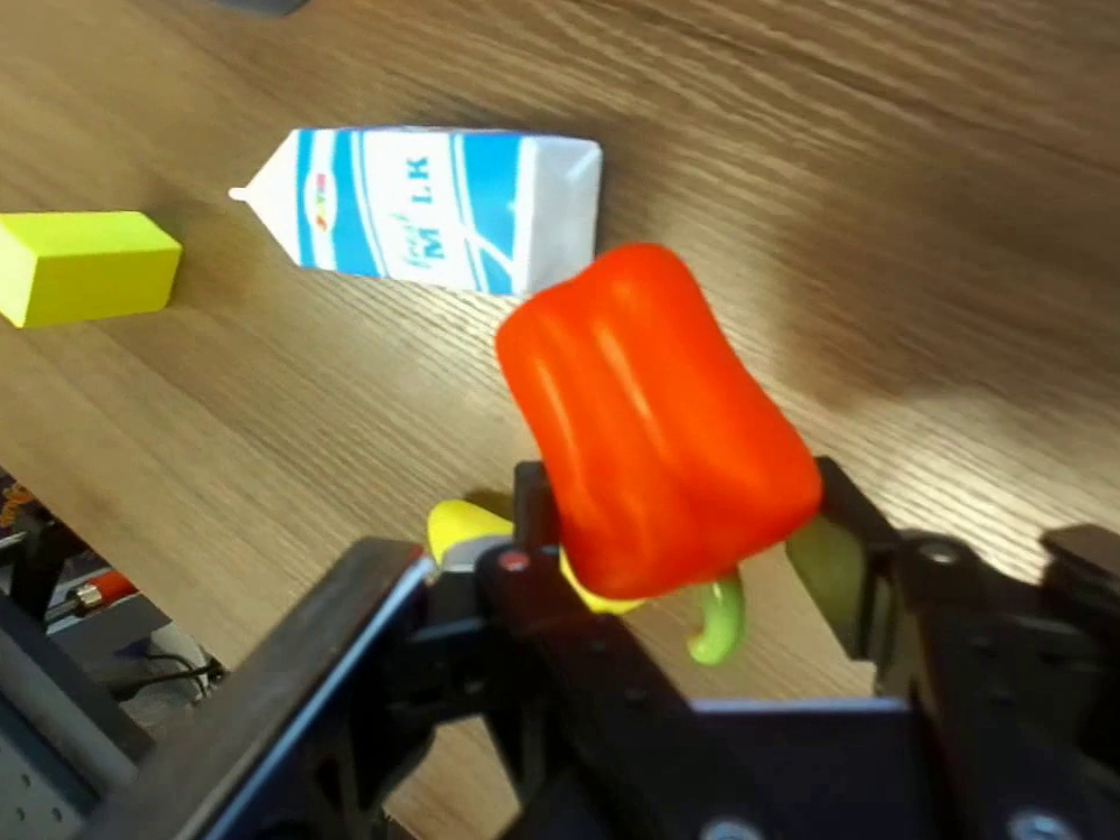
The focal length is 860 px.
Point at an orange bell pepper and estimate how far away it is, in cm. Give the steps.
Location: (641, 397)
Edge pixels: (559, 284), (726, 573)
Size in pixels = sqrt((726 - 559)^2 + (573 - 284)^2) = 334 px
Real size ≈ 5.7 cm
Depth = focal length * real size / size in pixels = 860 * 5.7 / 334 = 14.7 cm
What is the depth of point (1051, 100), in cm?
18.3
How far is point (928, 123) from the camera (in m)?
0.195
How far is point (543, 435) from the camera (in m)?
0.150
